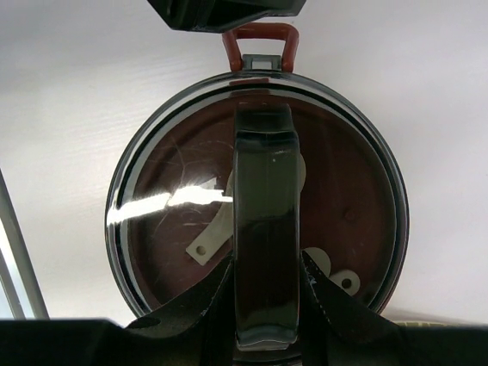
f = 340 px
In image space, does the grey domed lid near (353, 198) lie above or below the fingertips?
In the camera image, the grey domed lid near (353, 198) is above the fingertips.
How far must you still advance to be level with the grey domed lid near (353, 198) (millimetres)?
That'd be 34mm.
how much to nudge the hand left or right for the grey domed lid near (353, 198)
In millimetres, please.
It comes to 43mm right.
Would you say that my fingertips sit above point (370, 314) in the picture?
Yes.
